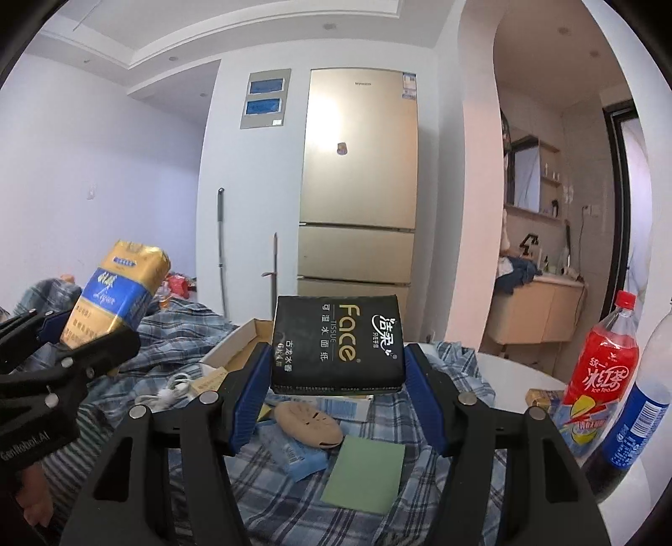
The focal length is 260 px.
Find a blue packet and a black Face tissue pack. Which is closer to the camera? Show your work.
Blue packet: pixel (299, 458), depth ≈ 20.3 cm
Black Face tissue pack: pixel (336, 343), depth ≈ 11.5 cm
Compare the depths: 11.5 < 20.3
Answer: black Face tissue pack
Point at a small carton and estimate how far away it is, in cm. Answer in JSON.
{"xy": [211, 381], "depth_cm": 27.1}
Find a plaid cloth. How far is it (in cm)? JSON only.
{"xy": [293, 495], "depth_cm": 17.7}
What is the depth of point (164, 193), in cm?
261.0
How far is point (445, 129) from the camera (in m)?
1.302
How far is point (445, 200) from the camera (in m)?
1.383
